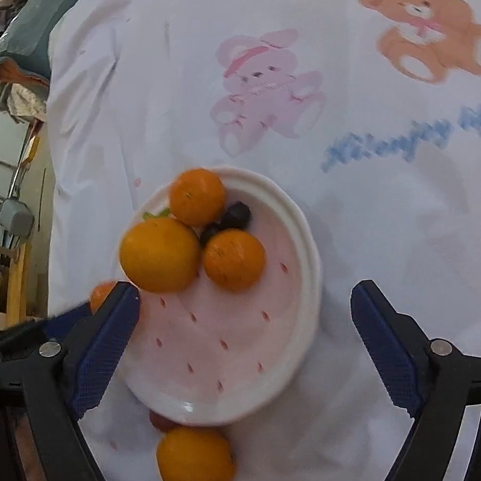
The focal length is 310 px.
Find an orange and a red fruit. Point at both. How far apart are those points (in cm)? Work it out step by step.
Orange: pixel (233, 254), depth ~ 20.5 cm
Red fruit: pixel (157, 421), depth ~ 19.6 cm
Gap in the image plane ~ 15.2 cm
Depth gap = 20.5 - 19.6 = 0.9 cm
Total distance = sqrt(gap in the image plane**2 + depth gap**2) = sqrt(15.2**2 + 0.9**2) = 15.2 cm
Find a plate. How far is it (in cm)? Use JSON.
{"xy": [208, 355], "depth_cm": 21.9}
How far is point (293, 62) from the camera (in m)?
0.261
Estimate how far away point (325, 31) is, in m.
0.251
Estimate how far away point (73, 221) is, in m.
0.322
